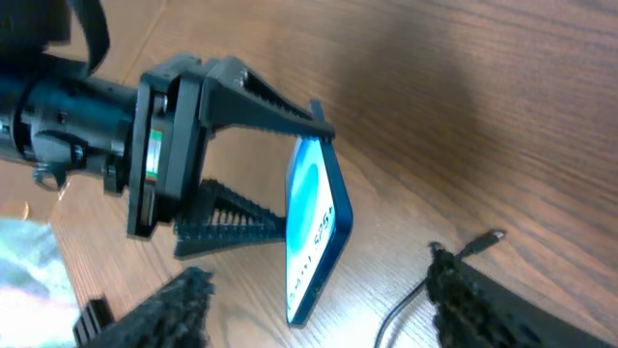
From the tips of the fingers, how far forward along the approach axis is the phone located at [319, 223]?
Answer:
0.046 m
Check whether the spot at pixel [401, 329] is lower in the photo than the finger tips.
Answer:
yes
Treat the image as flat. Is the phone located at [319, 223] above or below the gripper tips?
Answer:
above
